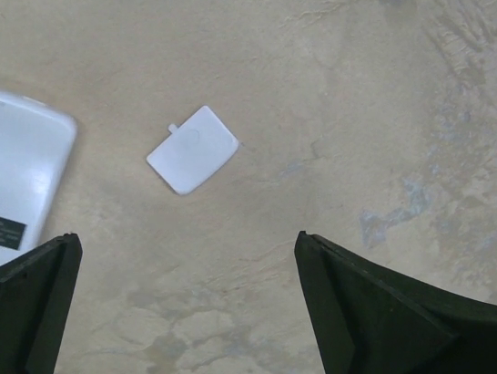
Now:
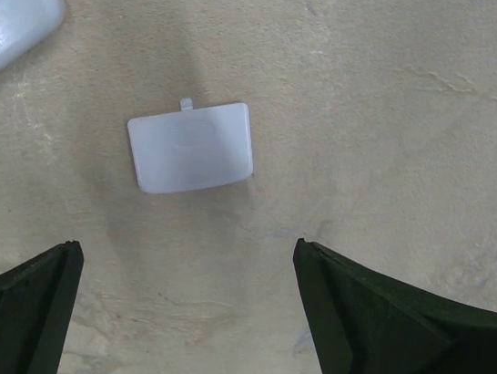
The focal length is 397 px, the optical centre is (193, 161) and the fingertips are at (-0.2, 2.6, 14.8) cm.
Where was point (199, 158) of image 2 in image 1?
[200, 153]
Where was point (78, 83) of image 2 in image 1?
[106, 155]
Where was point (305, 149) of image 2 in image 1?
[262, 107]
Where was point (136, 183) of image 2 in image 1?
[176, 193]
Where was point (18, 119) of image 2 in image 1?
[87, 196]
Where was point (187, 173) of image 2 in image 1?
[200, 168]
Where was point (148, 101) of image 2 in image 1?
[151, 140]
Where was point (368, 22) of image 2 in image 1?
[242, 13]
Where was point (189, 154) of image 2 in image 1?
[193, 155]
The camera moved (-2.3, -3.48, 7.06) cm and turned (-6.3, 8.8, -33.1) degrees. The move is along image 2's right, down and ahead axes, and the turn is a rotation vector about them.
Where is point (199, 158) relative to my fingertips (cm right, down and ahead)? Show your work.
In image 1: (200, 153)
Lens distortion: small
Corrected for the turn = (200, 153) rotated by (6.3, -8.8, 33.1) degrees = (158, 99)
Parallax in y = 99 − 158 = -59 px
Pixels from centre = 99 − 161 = -62 px
Depth = (focal length × move down − pixels from centre × move ahead) ÷ parallax = (397 × (-3.48) − (-62) × 7.06) ÷ (-59) = (-1381.56 − (-437.72)) ÷ (-59) = -943.84 ÷ (-59) = 16.0 cm
Right of the camera = (x − centre x) × depth ÷ focal length = (199 − 193) × 16.0 ÷ 397 = 0.2 cm
Down from the camera = (y − centre y) × depth ÷ focal length = (158 − 161) × 16.0 ÷ 397 = -0.1 cm
Offset = (right, down, depth) − fingertips = (0.2, -0.1, 16.0) − (-0.2, 2.6, 14.8) = (0.4, -2.7, 1.2) cm
Is that point where the fingertips would close? no
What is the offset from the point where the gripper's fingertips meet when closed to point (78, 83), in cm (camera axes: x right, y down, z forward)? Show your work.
In image 1: (106, 155)
Lens distortion: small
Corrected for the turn = (106, 155) rotated by (6.3, -8.8, 33.1) degrees = (72, 45)
Parallax in y = 45 − 83 = -38 px
Pixels from centre = 45 − 161 = -116 px
Depth = (focal length × move down − pixels from centre × move ahead) ÷ parallax = (397 × (-3.48) − (-116) × 7.06) ÷ (-38) = (-1381.56 − (-818.96)) ÷ (-38) = -562.6 ÷ (-38) = 14.8 cm
Right of the camera = (x − centre x) × depth ÷ focal length = (78 − 193) × 14.8 ÷ 397 = -4.3 cm
Down from the camera = (y − centre y) × depth ÷ focal length = (83 − 161) × 14.8 ÷ 397 = -2.9 cm
Offset = (right, down, depth) − fingertips = (-4.3, -2.9, 14.8) − (-0.2, 2.6, 14.8) = (-4.1, -5.5, 0.0) cm
Is that point where the fingertips would close? no
